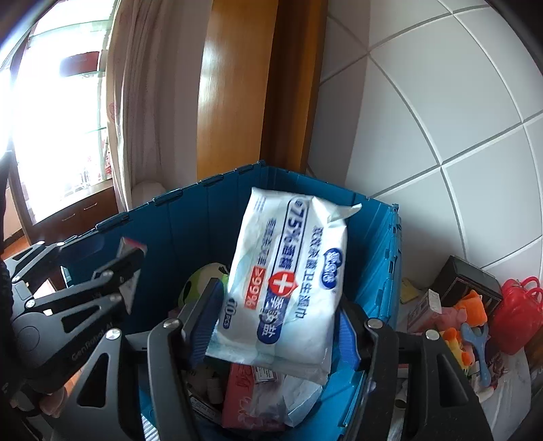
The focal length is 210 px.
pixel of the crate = (170, 200)
